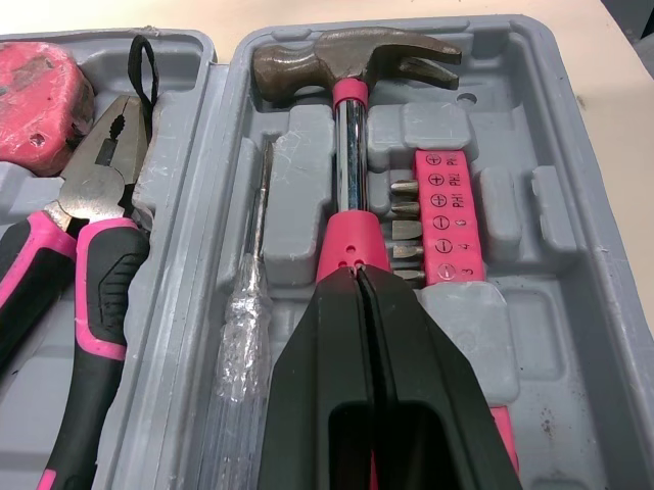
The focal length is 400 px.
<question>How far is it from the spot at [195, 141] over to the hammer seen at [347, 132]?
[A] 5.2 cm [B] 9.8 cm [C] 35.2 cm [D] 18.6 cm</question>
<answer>A</answer>
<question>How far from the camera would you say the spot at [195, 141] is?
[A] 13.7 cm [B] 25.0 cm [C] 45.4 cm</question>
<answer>A</answer>
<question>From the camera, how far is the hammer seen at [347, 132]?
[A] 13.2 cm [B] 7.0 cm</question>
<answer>A</answer>
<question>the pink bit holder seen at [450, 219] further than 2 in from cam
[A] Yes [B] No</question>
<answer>A</answer>
